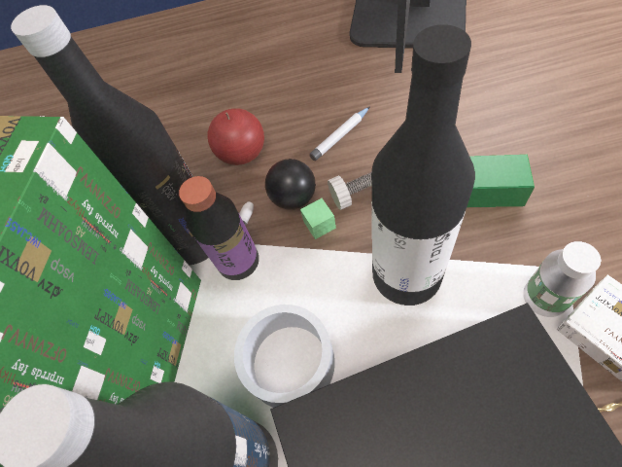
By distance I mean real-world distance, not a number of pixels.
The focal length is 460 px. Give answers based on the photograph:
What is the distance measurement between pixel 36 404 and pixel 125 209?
0.218 meters

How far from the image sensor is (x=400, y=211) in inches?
12.95

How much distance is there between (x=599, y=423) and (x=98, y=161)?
0.435 m

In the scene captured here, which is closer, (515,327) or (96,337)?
(96,337)

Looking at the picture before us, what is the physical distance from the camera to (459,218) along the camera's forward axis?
0.349m

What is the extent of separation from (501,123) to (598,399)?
1.114ft

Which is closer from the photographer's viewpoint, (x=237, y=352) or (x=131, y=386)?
(x=131, y=386)

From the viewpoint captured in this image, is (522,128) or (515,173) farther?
(522,128)

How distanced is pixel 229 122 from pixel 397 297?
28.9cm

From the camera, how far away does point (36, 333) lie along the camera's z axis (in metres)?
0.283

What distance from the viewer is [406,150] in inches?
11.86

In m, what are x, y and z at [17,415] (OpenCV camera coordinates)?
(-0.112, 0.069, 0.174)

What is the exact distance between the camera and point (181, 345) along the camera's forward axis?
48.7 centimetres

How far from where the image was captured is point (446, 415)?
37.7cm

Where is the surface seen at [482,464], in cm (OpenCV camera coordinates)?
(13.5, 18.1, 35.8)

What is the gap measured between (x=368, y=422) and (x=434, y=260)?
5.82 inches

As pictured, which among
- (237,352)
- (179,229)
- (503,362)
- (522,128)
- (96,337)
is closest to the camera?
(96,337)

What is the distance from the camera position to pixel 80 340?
0.324 meters

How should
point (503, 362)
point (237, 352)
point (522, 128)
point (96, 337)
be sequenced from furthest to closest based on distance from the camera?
point (522, 128) → point (237, 352) → point (503, 362) → point (96, 337)

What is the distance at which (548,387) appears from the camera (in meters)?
0.378

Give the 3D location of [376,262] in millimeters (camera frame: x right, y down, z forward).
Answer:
(64, 28, 444)

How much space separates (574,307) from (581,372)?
0.065 metres

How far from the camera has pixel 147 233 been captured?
0.405 metres
